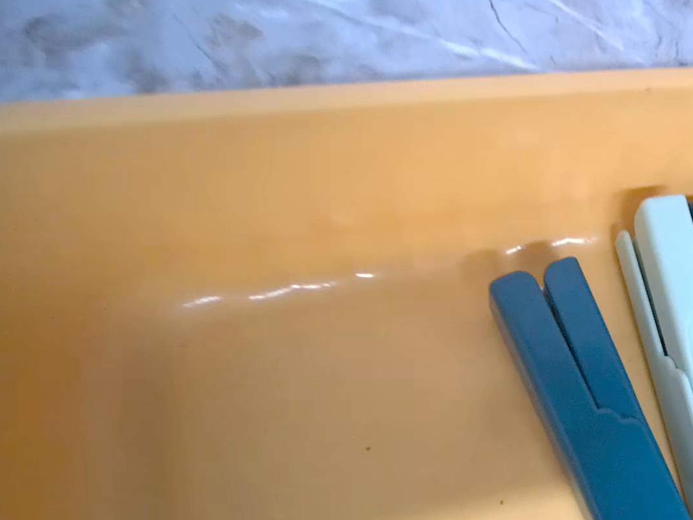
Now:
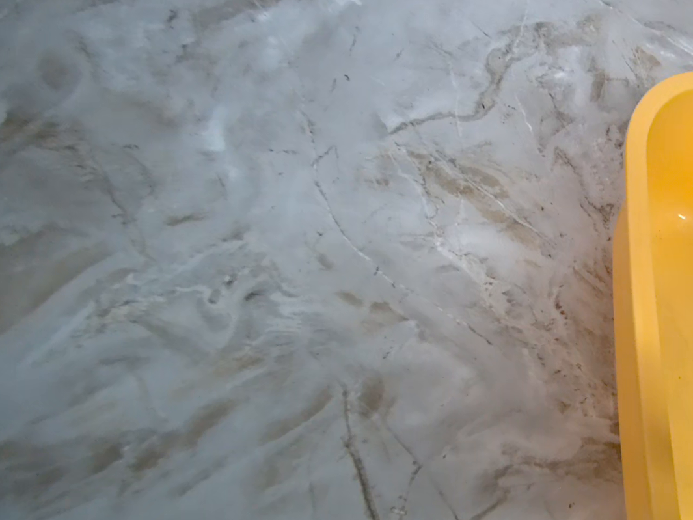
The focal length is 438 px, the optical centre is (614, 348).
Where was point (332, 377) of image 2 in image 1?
out of view
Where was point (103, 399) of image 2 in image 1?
out of view
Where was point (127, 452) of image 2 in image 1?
out of view
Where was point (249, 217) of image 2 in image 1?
out of view
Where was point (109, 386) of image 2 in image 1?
out of view
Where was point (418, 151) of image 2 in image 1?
out of view
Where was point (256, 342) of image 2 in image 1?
out of view
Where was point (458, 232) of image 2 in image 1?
out of view
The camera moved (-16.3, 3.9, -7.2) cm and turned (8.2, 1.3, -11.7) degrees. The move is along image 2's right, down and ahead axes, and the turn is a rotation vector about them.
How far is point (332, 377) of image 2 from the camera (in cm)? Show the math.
Same point in image 1: out of view, so can't triangulate
Depth ≈ 16.8 cm
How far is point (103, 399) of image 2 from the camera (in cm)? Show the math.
Same point in image 1: out of view, so can't triangulate
Depth ≈ 14.6 cm
